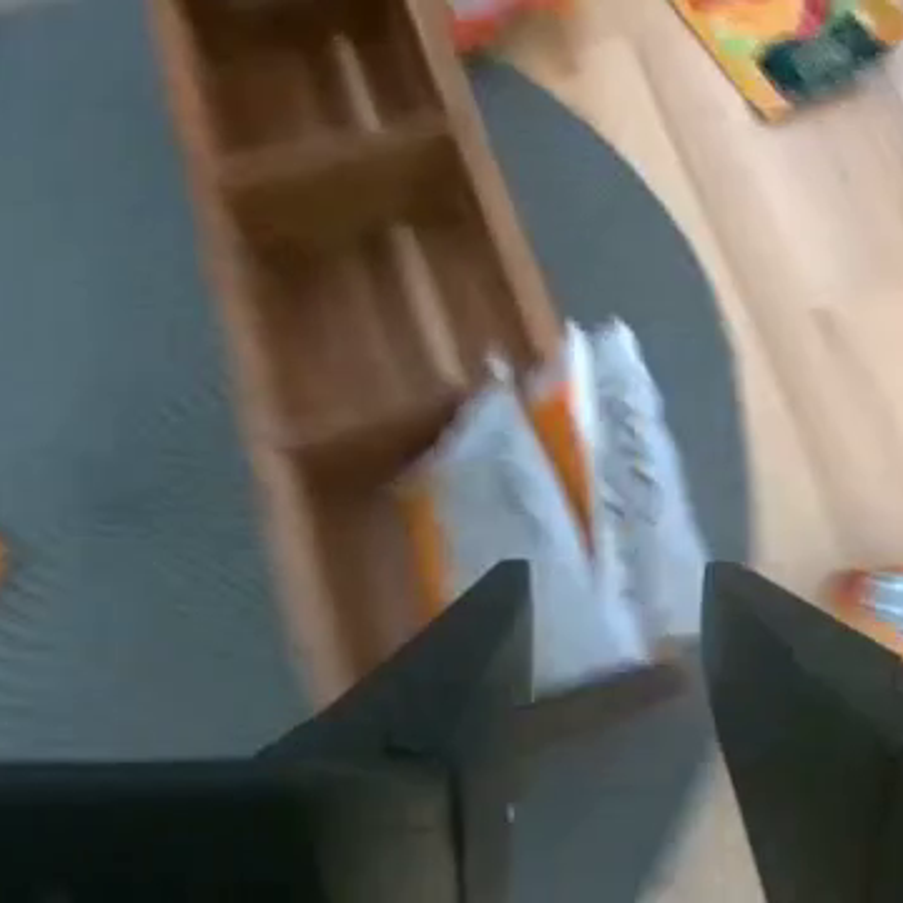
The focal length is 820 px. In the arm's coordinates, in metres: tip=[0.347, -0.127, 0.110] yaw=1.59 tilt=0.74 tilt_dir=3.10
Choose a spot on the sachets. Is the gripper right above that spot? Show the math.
Sachets: pixel (608, 655)
Spot straight below the gripper: (588, 648)
Gap right in the picture ≈ 0.003 m
Gap up in the picture ≈ -0.001 m
Picture right, in the arm's axes = (cos(yaw), sin(yaw)) = (cos(1.59), sin(1.59)) = (-0.019, 1.000)
Picture up, in the arm's axes = (-sin(yaw), cos(yaw)) = (-1.000, -0.019)
Move = gap right × picture right + gap up × picture up = 0.003 × (-0.019, 1.000) + (-0.001) × (-1.000, -0.019) = (0.001, 0.003) m
Target = tip + move = (0.347, -0.127) + (0.001, 0.003) = (0.348, -0.124) m
Distance to move = √(0.001² + 0.003²) = 0.003 m
Lined up (within 0.02 m)? 0.003 < 0.02, so yes
